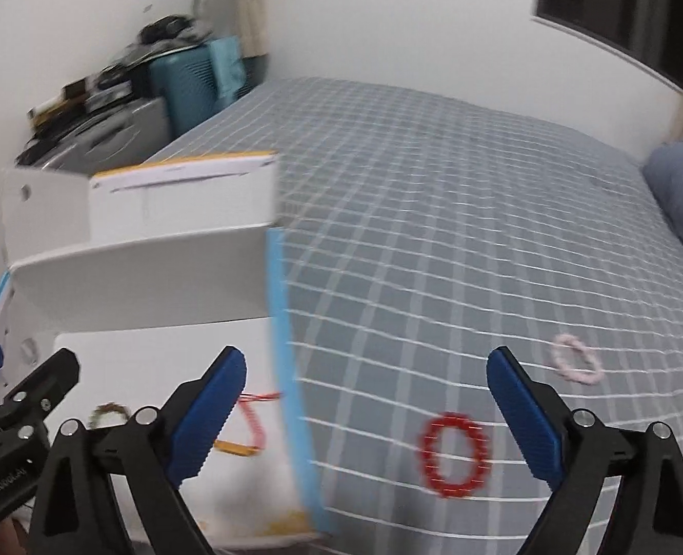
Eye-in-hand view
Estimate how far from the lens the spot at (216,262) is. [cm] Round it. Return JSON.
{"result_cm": 27}
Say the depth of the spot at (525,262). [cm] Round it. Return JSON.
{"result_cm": 42}
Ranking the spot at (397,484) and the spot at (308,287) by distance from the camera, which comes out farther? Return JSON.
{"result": "spot at (308,287)"}
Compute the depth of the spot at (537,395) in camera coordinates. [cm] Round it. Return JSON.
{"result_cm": 7}
